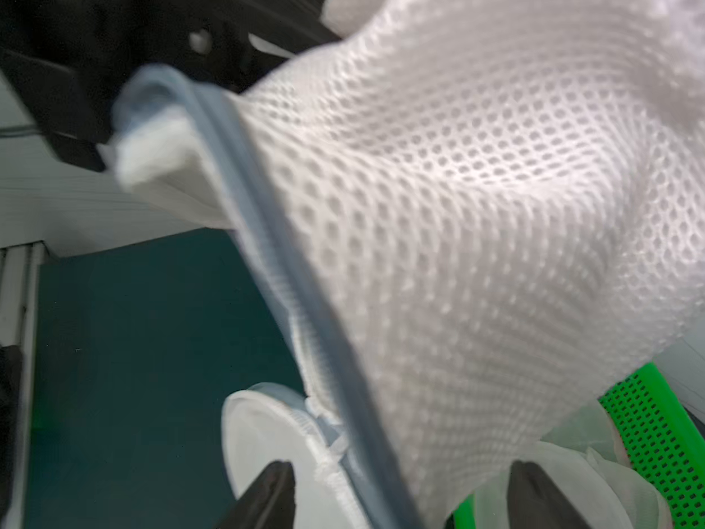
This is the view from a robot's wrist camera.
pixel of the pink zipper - pink zipper not found
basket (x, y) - column 672, row 466
